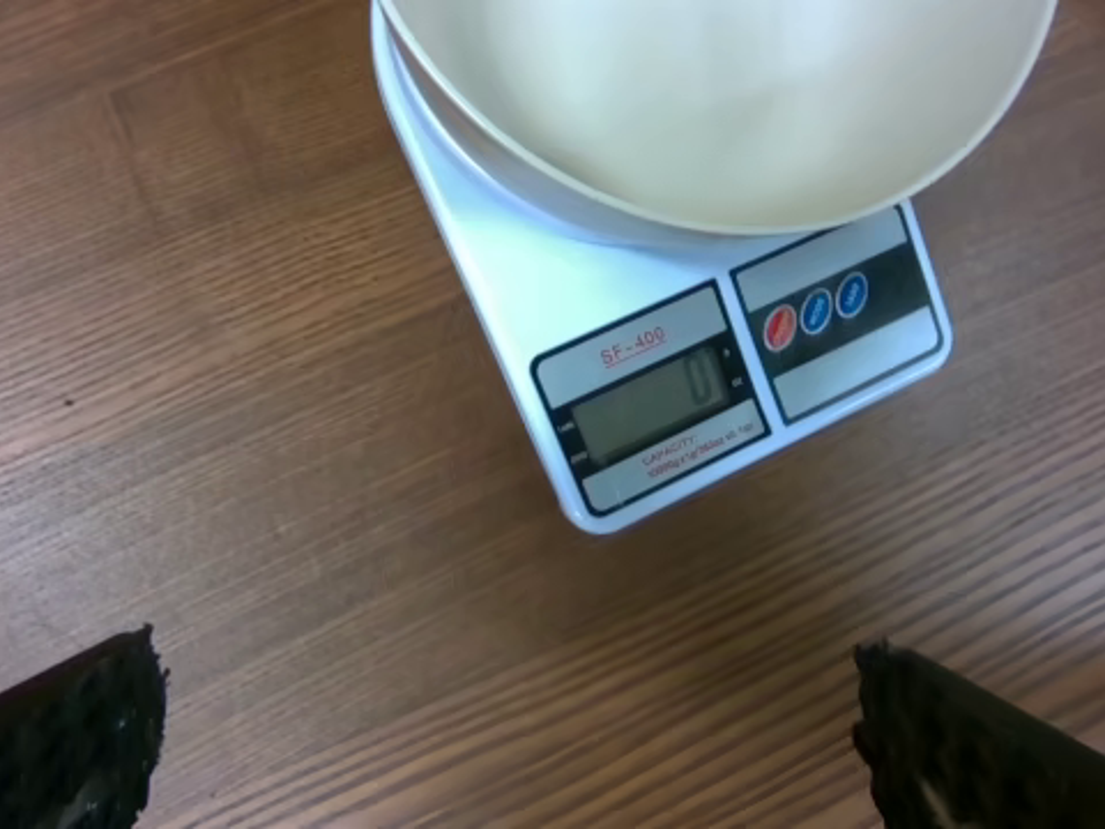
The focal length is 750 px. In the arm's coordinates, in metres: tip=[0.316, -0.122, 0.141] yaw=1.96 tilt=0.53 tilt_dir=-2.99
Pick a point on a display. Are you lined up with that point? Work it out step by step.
Display: pixel (666, 399)
Going straight down, the gripper lands at: (459, 541)
Error right in the image ≈ 0.065 m
Error up in the image ≈ 0.048 m
Image right, in the arm's axes = (cos(yaw), sin(yaw)) = (cos(1.96), sin(1.96)) = (-0.379, 0.925)
Image up, in the arm's axes = (-sin(yaw), cos(yaw)) = (-0.925, -0.379)
Move = error right × image right + error up × image up = 0.065 × (-0.379, 0.925) + 0.048 × (-0.925, -0.379) = (-0.069, 0.042) m
Goal = tip + move = (0.316, -0.122) + (-0.069, 0.042) = (0.247, -0.080) m
Distance to move = √((-0.069)² + 0.042²) = 0.081 m
Lined up (within 0.02 m)? 0.081 ≥ 0.02, so no
